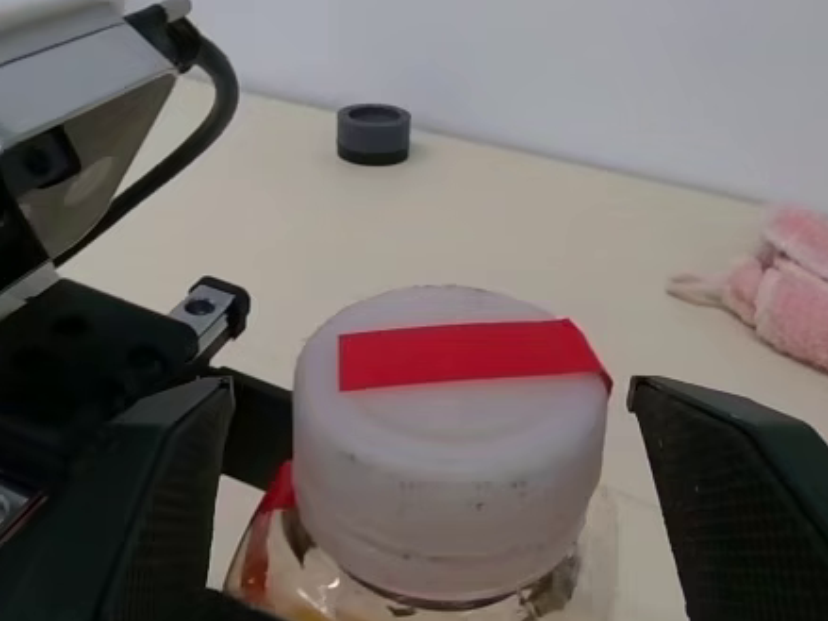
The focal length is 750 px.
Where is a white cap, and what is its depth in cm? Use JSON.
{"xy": [447, 491], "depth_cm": 9.0}
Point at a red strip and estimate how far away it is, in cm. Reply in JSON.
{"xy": [400, 357], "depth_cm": 10.3}
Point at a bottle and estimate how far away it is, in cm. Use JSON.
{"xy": [434, 533], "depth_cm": 9.4}
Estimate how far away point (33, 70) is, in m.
0.093
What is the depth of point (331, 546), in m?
0.106
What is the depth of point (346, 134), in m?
0.618
